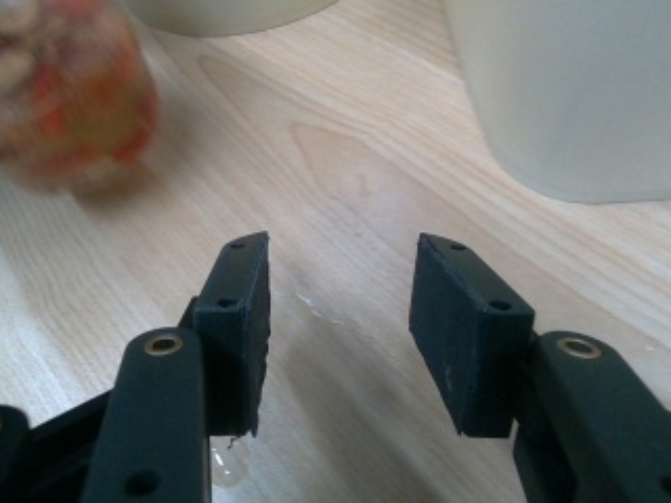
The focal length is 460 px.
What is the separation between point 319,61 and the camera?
177mm

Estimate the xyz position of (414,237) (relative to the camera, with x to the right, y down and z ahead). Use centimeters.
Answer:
(2.2, -0.4, 13.4)

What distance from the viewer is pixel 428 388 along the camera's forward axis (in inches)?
4.41

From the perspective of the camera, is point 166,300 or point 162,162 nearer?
point 166,300

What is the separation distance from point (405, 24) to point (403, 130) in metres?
0.058

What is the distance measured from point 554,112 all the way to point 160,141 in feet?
0.415

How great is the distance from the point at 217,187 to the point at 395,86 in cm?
7.3

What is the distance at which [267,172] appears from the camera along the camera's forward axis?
15.0 cm

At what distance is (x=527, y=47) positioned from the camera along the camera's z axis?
0.111 meters

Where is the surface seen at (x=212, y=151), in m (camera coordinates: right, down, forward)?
(-0.043, -0.035, 0.158)

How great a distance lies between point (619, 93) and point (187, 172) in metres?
0.123

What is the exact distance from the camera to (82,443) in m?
0.061

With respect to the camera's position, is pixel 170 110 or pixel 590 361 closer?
pixel 590 361

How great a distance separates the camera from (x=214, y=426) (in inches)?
2.92

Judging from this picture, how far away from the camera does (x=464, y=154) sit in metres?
0.147

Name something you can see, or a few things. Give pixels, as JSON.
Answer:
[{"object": "cup", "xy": [53, 95]}]

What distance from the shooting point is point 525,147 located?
0.129 m

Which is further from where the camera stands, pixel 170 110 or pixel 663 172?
pixel 170 110
